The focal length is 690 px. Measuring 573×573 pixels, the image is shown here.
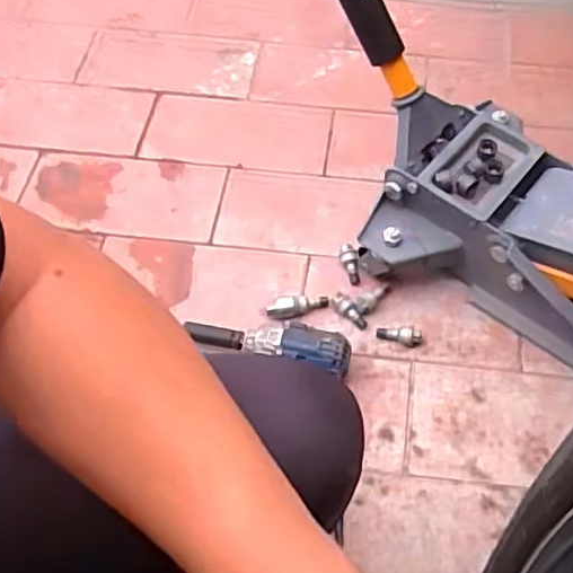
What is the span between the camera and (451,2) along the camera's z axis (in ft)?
4.196

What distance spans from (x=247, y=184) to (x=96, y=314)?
0.769 m

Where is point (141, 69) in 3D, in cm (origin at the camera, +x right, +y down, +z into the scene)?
(-24.4, -37.1, 118.8)

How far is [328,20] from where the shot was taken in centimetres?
123.1

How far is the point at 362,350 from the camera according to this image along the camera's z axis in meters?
0.907

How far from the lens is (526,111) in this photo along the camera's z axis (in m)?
1.119

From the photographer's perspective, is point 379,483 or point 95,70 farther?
point 95,70

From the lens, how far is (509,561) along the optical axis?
0.553 metres

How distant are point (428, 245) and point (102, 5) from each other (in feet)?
2.632

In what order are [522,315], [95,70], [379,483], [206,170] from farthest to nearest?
[95,70] → [206,170] → [522,315] → [379,483]

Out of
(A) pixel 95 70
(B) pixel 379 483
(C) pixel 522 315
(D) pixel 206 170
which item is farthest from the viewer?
(A) pixel 95 70

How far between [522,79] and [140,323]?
1.019 m

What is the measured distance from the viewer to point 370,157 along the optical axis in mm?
1081

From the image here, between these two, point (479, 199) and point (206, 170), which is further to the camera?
point (206, 170)

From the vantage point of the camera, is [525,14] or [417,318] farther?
[525,14]

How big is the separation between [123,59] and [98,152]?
0.669 ft

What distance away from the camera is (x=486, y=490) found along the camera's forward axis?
802mm

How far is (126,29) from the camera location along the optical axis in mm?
1262

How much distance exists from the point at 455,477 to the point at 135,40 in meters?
0.929

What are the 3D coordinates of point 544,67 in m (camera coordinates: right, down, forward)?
(0.452, -0.385, 1.155)

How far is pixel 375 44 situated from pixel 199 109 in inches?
16.37

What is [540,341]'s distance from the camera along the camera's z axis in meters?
0.891

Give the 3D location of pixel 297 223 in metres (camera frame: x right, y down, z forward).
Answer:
(0.018, -0.094, 1.021)
